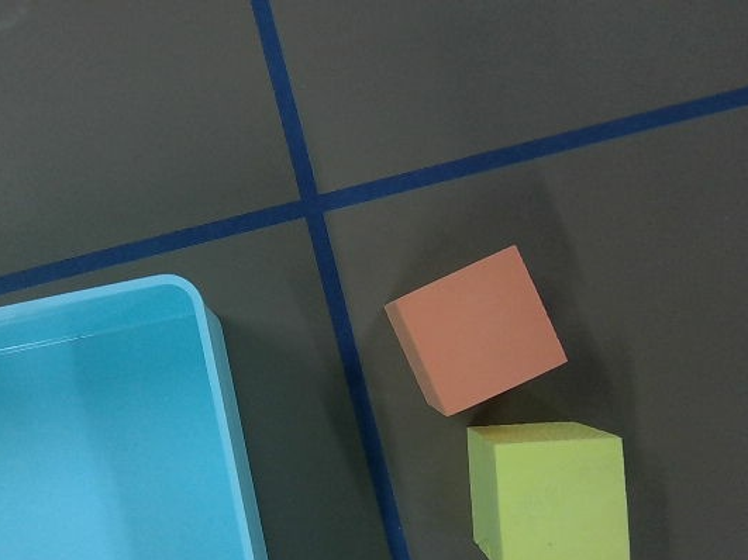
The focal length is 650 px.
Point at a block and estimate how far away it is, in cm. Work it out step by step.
Location: (548, 479)
Edges: (472, 504), (624, 495)
Apparent size = √((624 − 472)² + (504 − 495)²) = 152 px
Real size ≈ 7.7 cm
Depth = focal length × real size / apparent size = 650 × 7.7 / 152 = 32.9 cm
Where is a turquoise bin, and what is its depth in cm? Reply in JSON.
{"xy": [59, 519], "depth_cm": 37.4}
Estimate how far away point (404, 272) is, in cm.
37.1
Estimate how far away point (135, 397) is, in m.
0.373
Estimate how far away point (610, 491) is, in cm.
30.9
